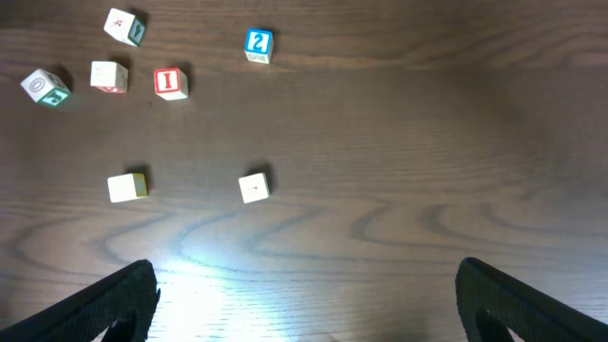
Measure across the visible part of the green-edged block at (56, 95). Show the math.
True size ~ 3.0 cm
Edges: (46, 105), (64, 89)
Size in the image = sqrt((64 - 46)**2 + (105 - 89)**2) = 24 px
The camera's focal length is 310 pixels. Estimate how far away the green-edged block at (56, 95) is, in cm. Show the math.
Distance from the camera = focal length * true size / size in the image = 310 * 3.0 / 24 = 38.8 cm
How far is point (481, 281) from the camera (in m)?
0.080
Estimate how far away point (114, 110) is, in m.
0.401
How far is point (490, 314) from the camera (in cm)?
7.6
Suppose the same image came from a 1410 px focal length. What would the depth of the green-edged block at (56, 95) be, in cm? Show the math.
Distance from the camera = focal length * true size / size in the image = 1410 * 3.0 / 24 = 176.2 cm
